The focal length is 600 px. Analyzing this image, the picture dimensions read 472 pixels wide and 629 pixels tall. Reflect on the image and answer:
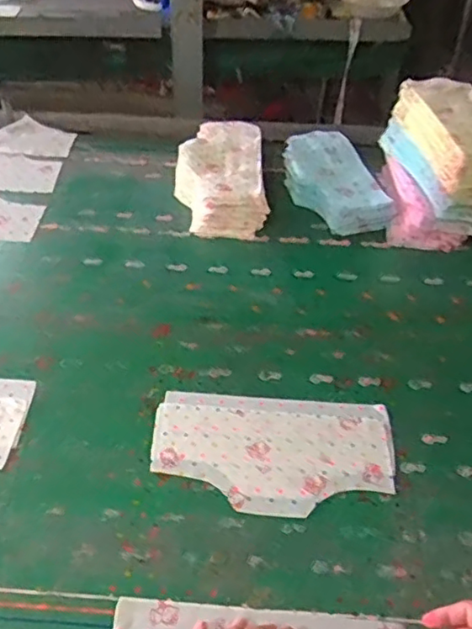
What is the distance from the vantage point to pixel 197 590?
26.25 inches

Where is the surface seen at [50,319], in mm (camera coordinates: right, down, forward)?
(-301, 9, 970)

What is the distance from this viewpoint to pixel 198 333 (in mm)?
995

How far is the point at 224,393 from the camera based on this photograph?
2.955 feet

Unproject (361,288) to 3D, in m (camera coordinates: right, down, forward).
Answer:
(0.224, -0.045, 1.126)

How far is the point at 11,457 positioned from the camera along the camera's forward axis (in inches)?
30.82

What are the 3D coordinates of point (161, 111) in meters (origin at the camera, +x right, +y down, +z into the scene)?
(-0.274, -0.734, 2.292)

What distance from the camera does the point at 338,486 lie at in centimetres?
79.6

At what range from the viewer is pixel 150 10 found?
80.53 inches

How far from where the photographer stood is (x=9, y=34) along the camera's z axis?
198.4 centimetres

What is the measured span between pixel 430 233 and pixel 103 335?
66.6cm

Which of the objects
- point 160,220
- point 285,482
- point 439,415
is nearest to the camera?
point 285,482

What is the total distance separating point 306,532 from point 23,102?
2.09 metres

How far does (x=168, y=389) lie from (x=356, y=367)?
29.7 cm

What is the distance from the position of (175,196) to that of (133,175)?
0.422 ft

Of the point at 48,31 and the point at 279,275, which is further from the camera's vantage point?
the point at 48,31

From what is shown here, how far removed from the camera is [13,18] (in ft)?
6.31

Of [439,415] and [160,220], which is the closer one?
[439,415]

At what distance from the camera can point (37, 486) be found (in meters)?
0.75

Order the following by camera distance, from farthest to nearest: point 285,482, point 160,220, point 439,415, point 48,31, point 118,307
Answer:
1. point 48,31
2. point 160,220
3. point 118,307
4. point 439,415
5. point 285,482

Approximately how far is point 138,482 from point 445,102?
94.4 cm

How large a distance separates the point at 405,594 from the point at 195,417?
357mm

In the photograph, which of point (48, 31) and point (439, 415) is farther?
point (48, 31)
